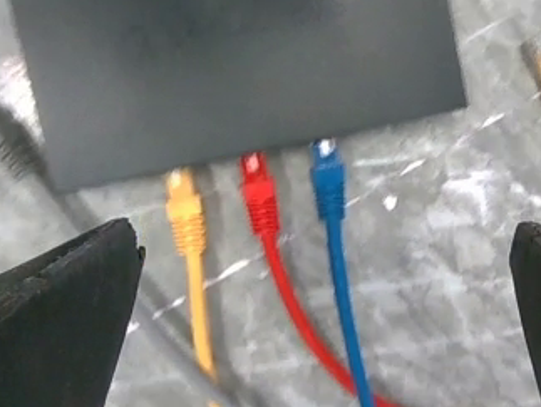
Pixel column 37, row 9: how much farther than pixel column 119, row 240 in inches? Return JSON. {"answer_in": 3.9}
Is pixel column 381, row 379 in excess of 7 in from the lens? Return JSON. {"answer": true}
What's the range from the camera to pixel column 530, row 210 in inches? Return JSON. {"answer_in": 11.0}
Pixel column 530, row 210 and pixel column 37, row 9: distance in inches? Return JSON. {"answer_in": 8.4}
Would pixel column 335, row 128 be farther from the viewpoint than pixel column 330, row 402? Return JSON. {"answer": false}
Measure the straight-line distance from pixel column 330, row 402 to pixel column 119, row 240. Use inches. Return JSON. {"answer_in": 6.9}
